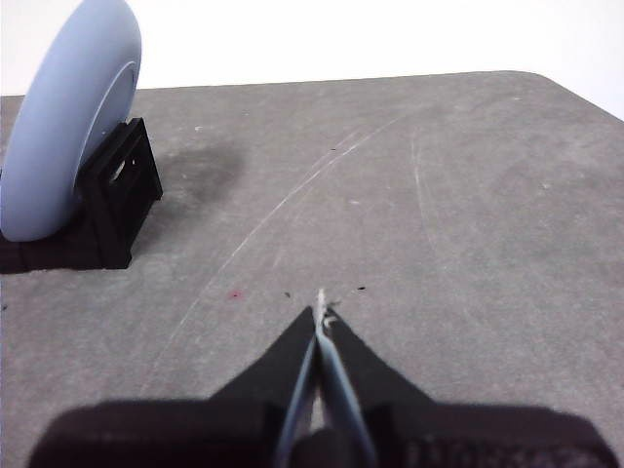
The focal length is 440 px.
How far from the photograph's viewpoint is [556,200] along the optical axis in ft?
1.34

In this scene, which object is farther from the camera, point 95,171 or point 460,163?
point 460,163

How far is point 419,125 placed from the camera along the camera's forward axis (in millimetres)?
570

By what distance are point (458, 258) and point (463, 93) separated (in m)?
0.42

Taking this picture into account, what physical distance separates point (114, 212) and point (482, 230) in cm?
29.1

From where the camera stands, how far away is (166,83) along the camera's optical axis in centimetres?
72.1

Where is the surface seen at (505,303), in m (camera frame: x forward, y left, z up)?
(0.298, -0.125, -0.048)

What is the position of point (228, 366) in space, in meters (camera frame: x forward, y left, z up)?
(0.260, 0.054, -0.079)

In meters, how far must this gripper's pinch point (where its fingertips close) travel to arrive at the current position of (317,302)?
0.17

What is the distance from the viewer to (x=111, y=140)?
33.8cm

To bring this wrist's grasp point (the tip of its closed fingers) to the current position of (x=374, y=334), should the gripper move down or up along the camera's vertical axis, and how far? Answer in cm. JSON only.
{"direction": "down", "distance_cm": 3.9}

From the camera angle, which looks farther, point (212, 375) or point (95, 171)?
point (95, 171)

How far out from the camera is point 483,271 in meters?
0.33

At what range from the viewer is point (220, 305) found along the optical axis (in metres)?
0.30

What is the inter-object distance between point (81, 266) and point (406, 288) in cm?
24.5

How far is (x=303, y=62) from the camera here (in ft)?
2.38

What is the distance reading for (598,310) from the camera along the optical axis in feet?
0.96

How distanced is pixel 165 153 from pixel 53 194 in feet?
0.81

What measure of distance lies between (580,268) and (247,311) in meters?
0.24

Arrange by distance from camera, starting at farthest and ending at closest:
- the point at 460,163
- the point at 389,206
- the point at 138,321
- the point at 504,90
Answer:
the point at 504,90
the point at 460,163
the point at 389,206
the point at 138,321

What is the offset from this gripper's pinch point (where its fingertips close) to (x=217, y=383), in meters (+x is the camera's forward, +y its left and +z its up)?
(0.117, 0.058, -0.060)

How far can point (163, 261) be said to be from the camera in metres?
0.34

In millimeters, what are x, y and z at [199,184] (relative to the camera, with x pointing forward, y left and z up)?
(449, 123, 49)

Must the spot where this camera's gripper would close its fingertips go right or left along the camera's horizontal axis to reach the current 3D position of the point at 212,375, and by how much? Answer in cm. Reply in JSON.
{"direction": "left", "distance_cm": 6.2}

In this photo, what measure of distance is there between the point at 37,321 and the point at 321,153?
321mm

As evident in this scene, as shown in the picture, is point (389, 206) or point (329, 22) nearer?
point (389, 206)

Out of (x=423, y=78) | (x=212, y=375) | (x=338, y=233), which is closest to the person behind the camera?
(x=212, y=375)
